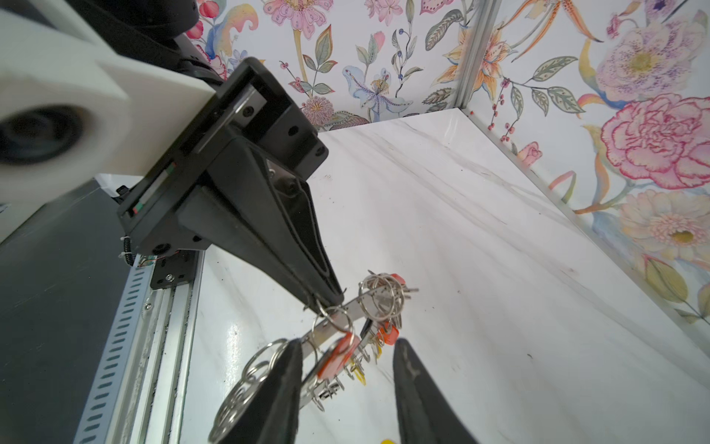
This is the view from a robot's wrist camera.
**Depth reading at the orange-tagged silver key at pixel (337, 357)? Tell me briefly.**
About 11.3cm.

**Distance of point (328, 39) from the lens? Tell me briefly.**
That's 59.9cm.

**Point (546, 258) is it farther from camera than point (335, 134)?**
no

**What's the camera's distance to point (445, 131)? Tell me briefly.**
Maybe 68.1cm.

